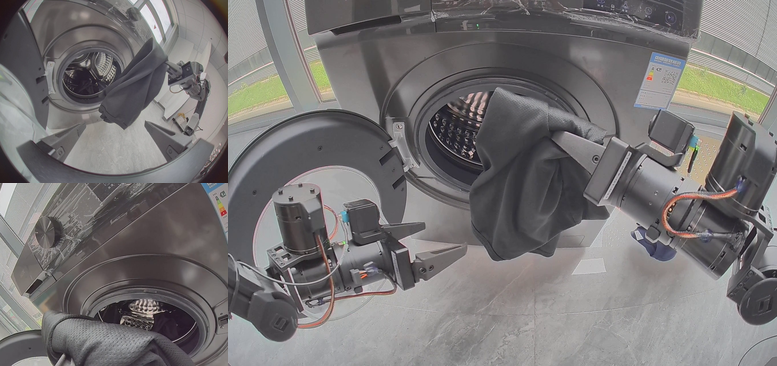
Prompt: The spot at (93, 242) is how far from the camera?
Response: 19.3 centimeters

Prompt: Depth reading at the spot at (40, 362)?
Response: 27.3 centimeters

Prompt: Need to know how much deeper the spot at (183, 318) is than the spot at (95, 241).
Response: 21.5 centimeters

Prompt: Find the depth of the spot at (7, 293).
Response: 188.4 centimeters

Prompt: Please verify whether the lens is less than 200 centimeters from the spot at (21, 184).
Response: yes

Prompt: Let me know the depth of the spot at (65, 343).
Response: 7.4 centimeters

